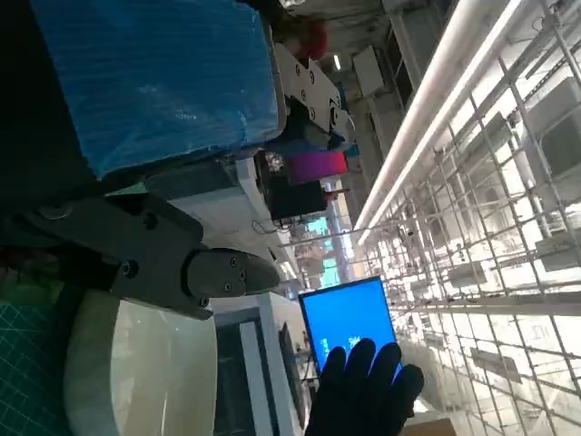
Identify the one closer to the camera: the surface at (x=260, y=204) or the surface at (x=368, y=67).
The surface at (x=260, y=204)
Find the depth of the surface at (x=61, y=376). Answer in centimeters.
25 cm
Distance of the surface at (x=204, y=360) from the lens in centimeters?
45 cm
The surface at (x=302, y=196) is it farther from camera than the surface at (x=248, y=412)? (yes/no)
Yes
Depth of the surface at (x=365, y=117) from the viewer in centimeters?
572 cm
